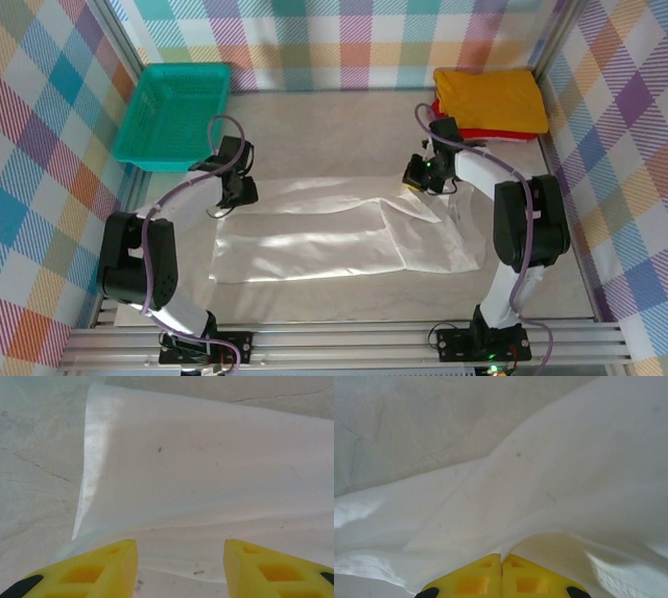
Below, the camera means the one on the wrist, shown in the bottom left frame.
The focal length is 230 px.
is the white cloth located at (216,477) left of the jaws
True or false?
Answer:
false
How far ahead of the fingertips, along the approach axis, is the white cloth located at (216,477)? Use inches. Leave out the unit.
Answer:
2.4
